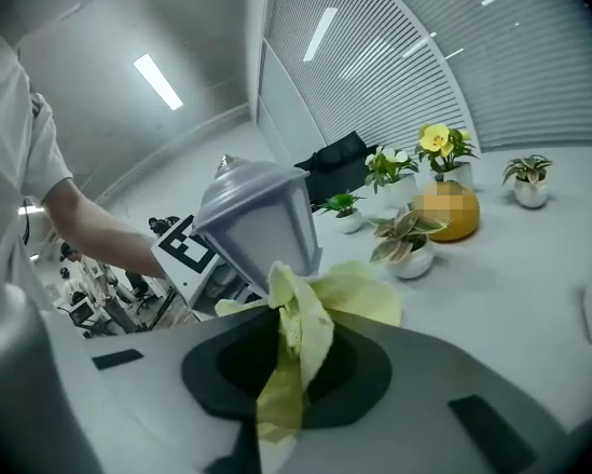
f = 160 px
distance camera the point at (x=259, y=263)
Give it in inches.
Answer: Around 3.2 in
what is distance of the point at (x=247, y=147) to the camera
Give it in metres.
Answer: Around 3.106 m
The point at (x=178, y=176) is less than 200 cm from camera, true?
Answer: Nope
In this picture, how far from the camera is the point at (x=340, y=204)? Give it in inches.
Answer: Around 13.2 in
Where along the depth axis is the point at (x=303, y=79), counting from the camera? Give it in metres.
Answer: Around 0.982 m
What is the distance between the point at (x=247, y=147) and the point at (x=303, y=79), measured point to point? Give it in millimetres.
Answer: Around 2485 mm
